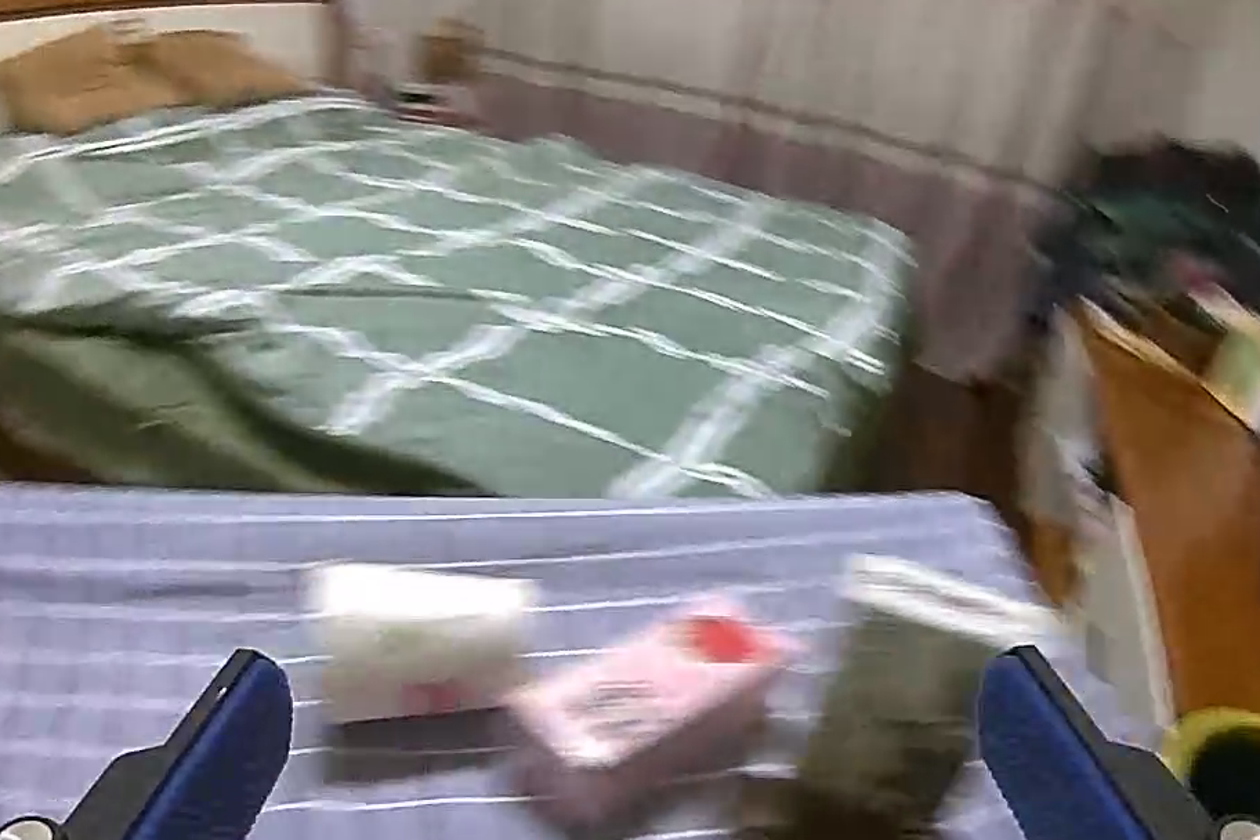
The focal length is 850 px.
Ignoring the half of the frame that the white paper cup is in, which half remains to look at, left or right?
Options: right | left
right
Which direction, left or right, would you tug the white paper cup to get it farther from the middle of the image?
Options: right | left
left
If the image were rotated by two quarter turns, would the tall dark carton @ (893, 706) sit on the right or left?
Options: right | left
left
